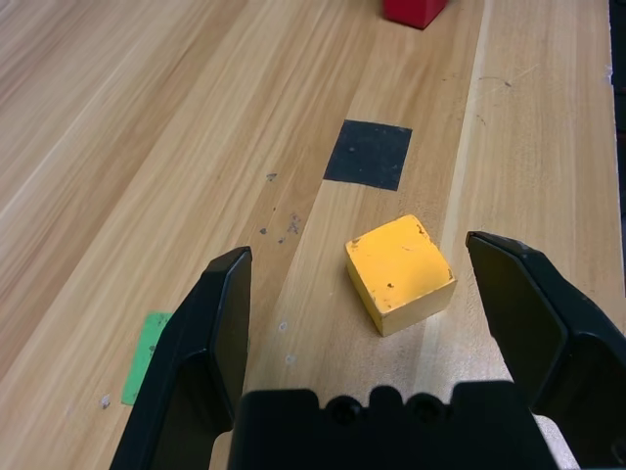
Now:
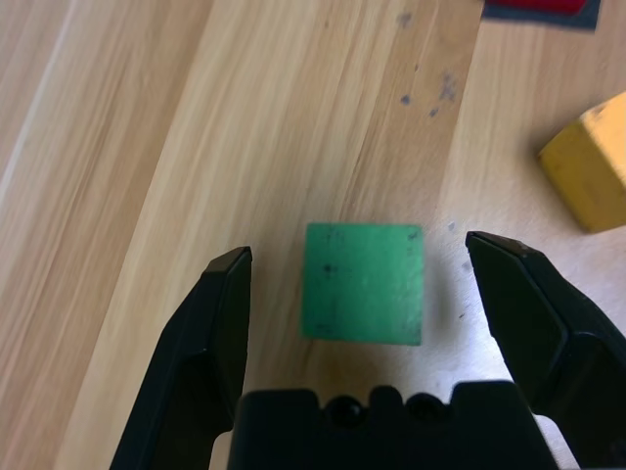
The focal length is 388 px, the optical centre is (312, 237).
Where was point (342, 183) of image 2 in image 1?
hidden
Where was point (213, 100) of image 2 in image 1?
[125, 225]
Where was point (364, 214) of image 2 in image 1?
hidden
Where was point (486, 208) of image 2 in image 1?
[310, 313]
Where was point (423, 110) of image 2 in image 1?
[274, 238]
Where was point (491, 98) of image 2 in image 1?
[323, 232]
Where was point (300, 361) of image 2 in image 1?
hidden
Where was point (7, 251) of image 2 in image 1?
out of view
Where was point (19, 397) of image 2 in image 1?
out of view
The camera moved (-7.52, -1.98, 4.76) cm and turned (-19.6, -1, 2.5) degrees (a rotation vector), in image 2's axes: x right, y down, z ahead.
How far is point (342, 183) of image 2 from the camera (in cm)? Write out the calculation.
In image 1: hidden, so can't triangulate
Estimated depth ≈ 18.7 cm
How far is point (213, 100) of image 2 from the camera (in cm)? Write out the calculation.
In image 1: (125, 225)
Lens distortion: small
With the camera's turn undone = (125, 225) rotated by (19.6, 1, -2.5) degrees = (117, 95)
Shift in x = 117 − 213 = -96 px
Pixels from centre = 117 − 312 = -195 px
Depth = (focal length × move right − pixels from centre × move ahead) / shift = (388 × (-7.52) − (-195) × 4.76) / (-96) = (-2917.76 − (-928.2)) / (-96) = -1989.56 / (-96) = 20.7 cm
